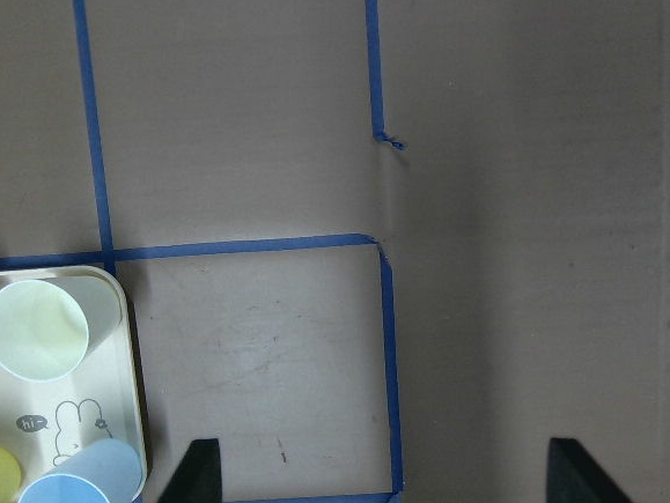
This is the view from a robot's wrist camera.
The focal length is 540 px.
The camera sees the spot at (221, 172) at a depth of 18in.
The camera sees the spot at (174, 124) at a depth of 18in.
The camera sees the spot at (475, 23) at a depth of 17in.
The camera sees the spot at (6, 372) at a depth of 19in.
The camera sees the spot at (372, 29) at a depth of 17in.
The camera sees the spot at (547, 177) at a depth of 18in.
